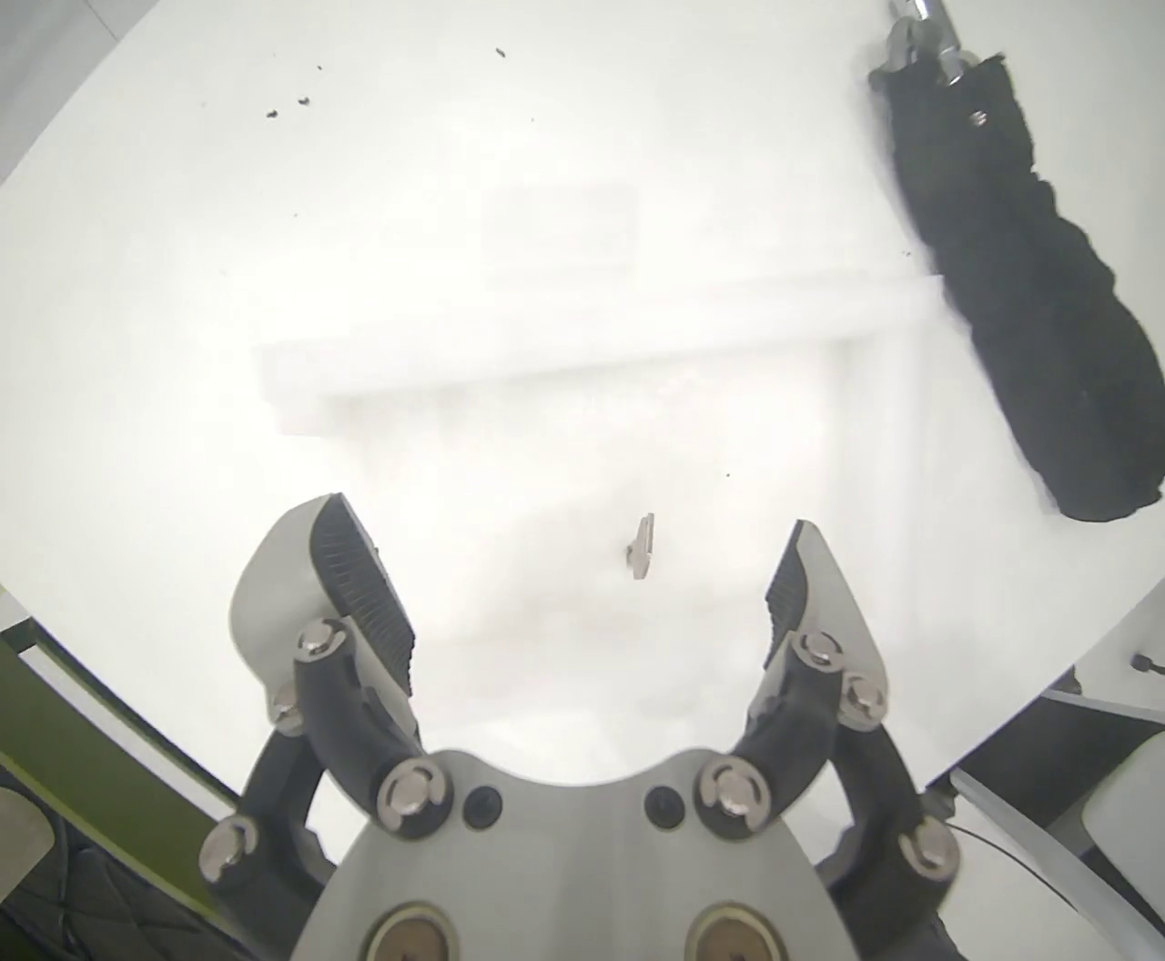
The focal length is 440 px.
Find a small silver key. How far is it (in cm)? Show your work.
Pixel: (642, 543)
Edge pixels: (635, 579), (642, 517)
Size in pixels = √((642 − 635)² + (579 − 517)²) = 62 px
True size ≈ 2.9 cm
Depth = focal length × true size / size in pixels = 440 × 2.9 / 62 = 20.6 cm
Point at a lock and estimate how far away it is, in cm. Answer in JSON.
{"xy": [1030, 300], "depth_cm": 18.2}
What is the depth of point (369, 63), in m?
0.16
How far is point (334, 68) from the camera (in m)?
0.16
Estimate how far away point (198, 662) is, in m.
0.21
